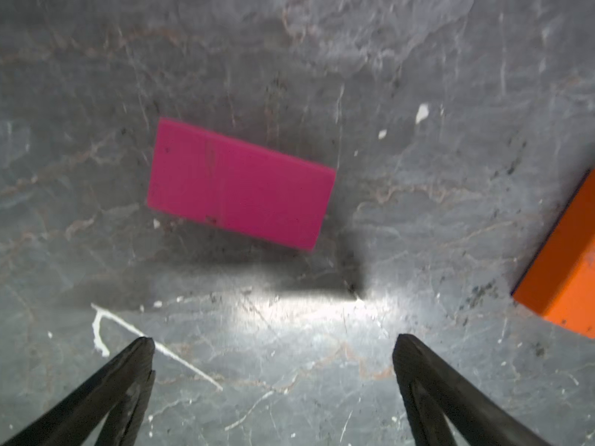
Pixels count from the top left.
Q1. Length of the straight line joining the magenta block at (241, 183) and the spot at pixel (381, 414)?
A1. 12.8cm

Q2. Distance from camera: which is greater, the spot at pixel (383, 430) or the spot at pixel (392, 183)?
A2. the spot at pixel (383, 430)

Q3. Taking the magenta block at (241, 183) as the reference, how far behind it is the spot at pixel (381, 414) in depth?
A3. 4.4cm

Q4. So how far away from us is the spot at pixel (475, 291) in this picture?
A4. 11.9cm

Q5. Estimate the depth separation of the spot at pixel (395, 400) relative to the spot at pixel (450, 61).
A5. 3.9cm

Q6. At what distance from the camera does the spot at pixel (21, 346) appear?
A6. 10.0cm

